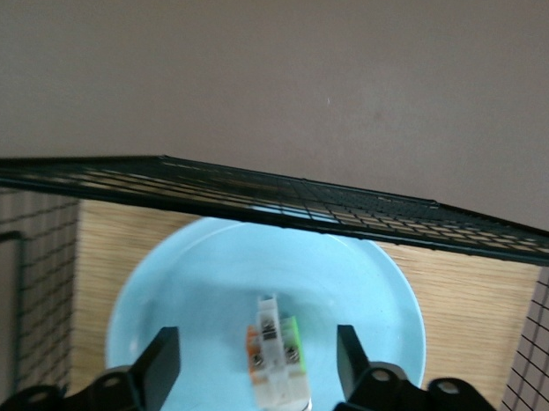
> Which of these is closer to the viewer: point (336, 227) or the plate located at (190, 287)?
It's point (336, 227).
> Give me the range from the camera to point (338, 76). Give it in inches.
13.7 in, roughly.
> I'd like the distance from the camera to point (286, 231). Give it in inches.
I'd estimate 8.0 in.
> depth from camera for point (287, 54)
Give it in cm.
Roughly 34.3 cm.
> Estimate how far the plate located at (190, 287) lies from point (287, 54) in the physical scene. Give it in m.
Looks like 0.252 m.
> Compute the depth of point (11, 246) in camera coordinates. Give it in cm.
Roughly 37.2 cm from the viewpoint.
